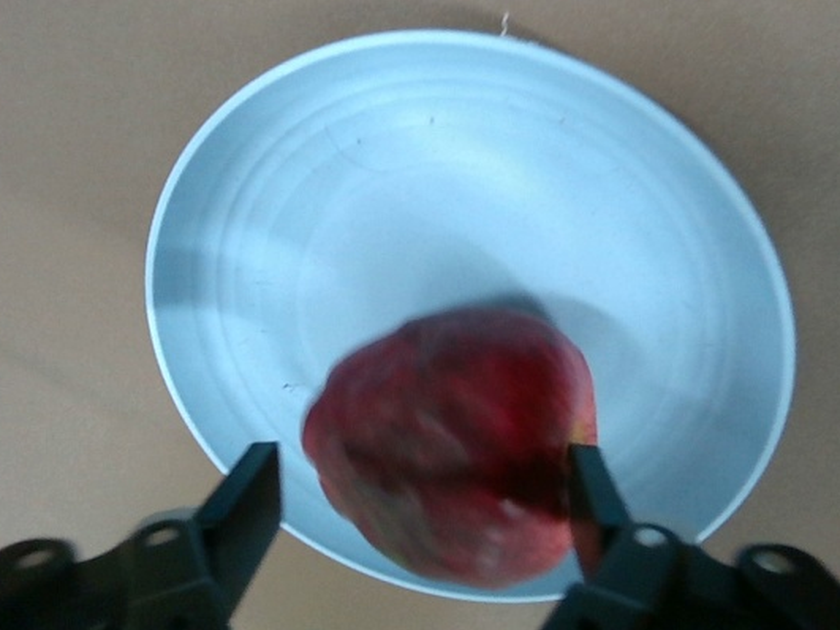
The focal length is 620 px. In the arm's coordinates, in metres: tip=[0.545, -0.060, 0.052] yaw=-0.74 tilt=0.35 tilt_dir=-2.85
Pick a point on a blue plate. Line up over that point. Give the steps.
Blue plate: pixel (424, 190)
Where the gripper would land: (423, 490)
Offset right in the picture: about -0.010 m
Offset up in the picture: about 0.067 m
Picture right, in the arm's axes = (cos(yaw), sin(yaw)) = (cos(-0.74), sin(-0.74)) = (0.738, -0.674)
Picture up, in the arm's axes = (-sin(yaw), cos(yaw)) = (0.674, 0.738)
Move = offset right * picture right + offset up * picture up = -0.010 * (0.738, -0.674) + 0.067 * (0.674, 0.738) = (0.038, 0.056) m
Goal = tip + move = (0.545, -0.060) + (0.038, 0.056) = (0.583, -0.004) m
Length of the move = sqrt(0.038^2 + 0.056^2) = 0.068 m
Lined up to begin with (within 0.02 m)? 0.068 >= 0.02, so no
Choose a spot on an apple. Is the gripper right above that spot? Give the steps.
Apple: pixel (450, 442)
Where the gripper would land: (423, 490)
Offset right in the picture: about 0.010 m
Offset up in the picture: about 0.022 m
Picture right, in the arm's axes = (cos(yaw), sin(yaw)) = (cos(-0.74), sin(-0.74)) = (0.738, -0.674)
Picture up, in the arm's axes = (-sin(yaw), cos(yaw)) = (0.674, 0.738)
Move = offset right * picture right + offset up * picture up = 0.010 * (0.738, -0.674) + 0.022 * (0.674, 0.738) = (0.022, 0.009) m
Goal = tip + move = (0.545, -0.060) + (0.022, 0.009) = (0.567, -0.051) m
Length of the move = sqrt(0.022^2 + 0.009^2) = 0.024 m
Lined up (within 0.02 m)? 0.024 >= 0.02, so no
